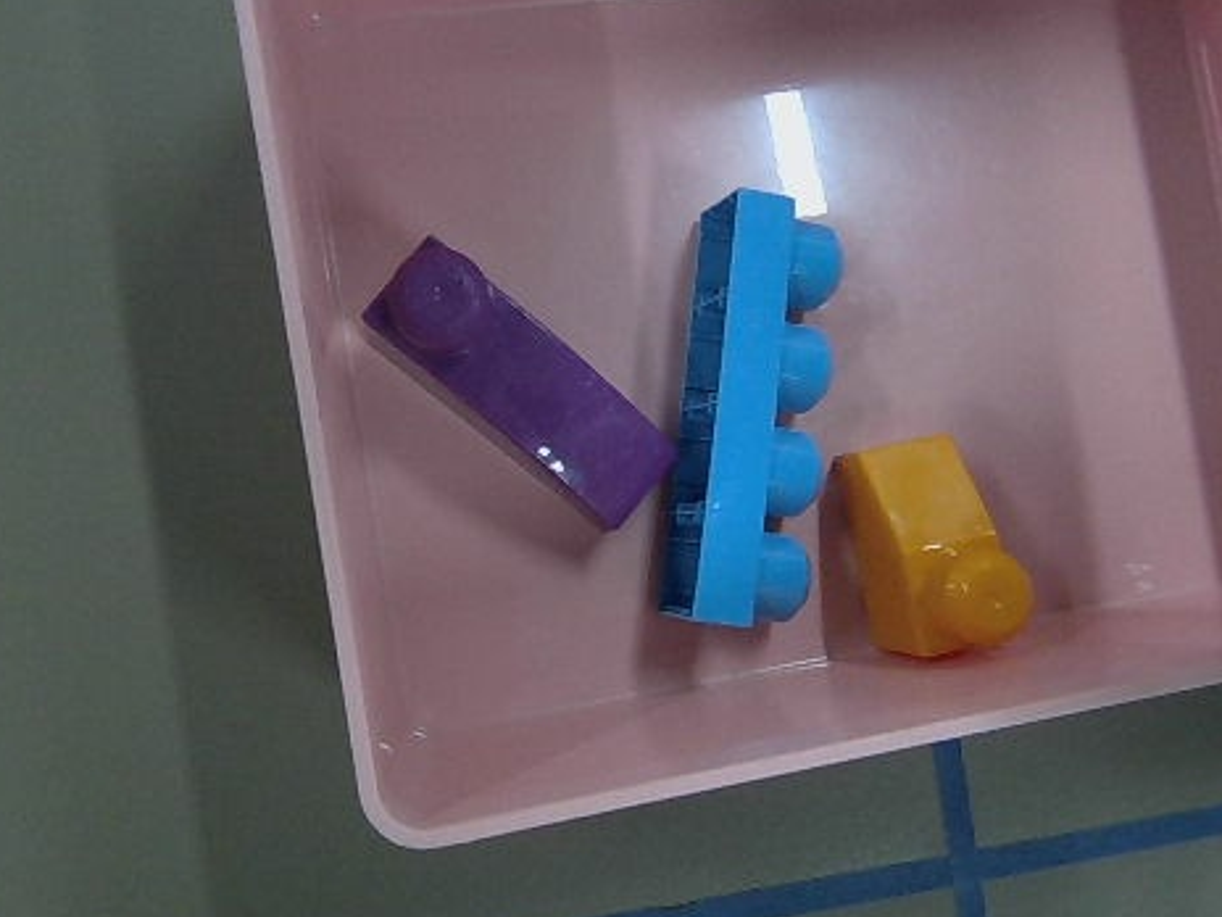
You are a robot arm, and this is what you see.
The purple block width (cm)? Just the number. 3.1
Quick question, how long is the purple block (cm)? Just the number. 9.8
How much distance separates the camera from the purple block (cm)? Just the number. 32.4
